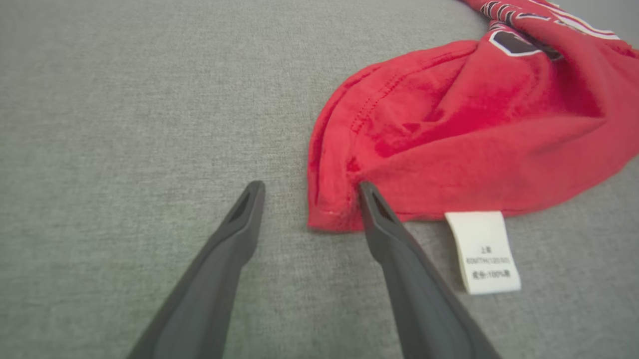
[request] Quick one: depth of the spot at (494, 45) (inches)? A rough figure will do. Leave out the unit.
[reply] 7
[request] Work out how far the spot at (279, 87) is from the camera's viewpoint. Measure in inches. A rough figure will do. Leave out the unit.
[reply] 6
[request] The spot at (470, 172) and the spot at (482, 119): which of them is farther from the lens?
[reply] spot at (482, 119)
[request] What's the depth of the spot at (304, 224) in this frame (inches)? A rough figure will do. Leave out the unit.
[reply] 4
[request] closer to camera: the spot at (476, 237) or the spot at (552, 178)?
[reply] spot at (476, 237)
